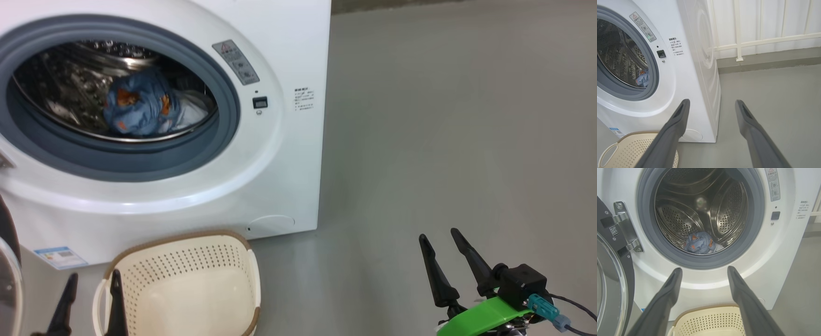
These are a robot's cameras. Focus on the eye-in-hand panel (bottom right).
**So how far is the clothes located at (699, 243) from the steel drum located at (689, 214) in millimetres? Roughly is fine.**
196

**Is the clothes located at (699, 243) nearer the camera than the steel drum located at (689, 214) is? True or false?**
true

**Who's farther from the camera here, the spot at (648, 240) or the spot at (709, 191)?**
spot at (709, 191)

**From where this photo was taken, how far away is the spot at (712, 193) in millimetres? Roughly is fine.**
539

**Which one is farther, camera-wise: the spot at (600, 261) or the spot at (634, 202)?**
spot at (634, 202)

